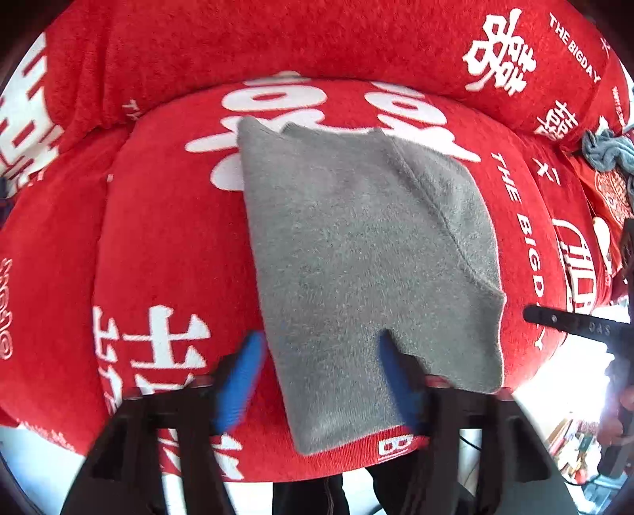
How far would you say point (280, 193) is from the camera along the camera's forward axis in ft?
0.571

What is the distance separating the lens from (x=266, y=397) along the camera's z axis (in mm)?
191

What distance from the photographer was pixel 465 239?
0.191m

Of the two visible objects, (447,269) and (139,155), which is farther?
(139,155)

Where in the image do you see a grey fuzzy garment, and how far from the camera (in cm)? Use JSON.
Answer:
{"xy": [357, 258], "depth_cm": 17.1}

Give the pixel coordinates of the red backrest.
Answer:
[238,52]

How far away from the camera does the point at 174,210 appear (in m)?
0.217

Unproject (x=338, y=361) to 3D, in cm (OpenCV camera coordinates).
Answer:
(1.4, 6.3, 16.0)

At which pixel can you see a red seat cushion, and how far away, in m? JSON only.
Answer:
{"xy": [159, 238], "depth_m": 0.209}

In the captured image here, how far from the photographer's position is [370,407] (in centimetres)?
16.3

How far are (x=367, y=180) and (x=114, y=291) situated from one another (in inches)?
11.02

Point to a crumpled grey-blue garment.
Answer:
(606, 151)

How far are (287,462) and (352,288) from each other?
0.649 ft

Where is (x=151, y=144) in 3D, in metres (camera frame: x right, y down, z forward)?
(-0.226, -0.168, 0.242)

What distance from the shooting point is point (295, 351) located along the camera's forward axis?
0.519 feet

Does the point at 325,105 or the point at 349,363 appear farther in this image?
the point at 325,105

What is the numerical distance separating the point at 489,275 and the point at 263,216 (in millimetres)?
207

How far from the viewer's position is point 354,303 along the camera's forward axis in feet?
0.543

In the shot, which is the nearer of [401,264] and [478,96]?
[401,264]

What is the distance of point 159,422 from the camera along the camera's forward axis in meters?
0.061

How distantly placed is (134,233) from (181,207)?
64 mm
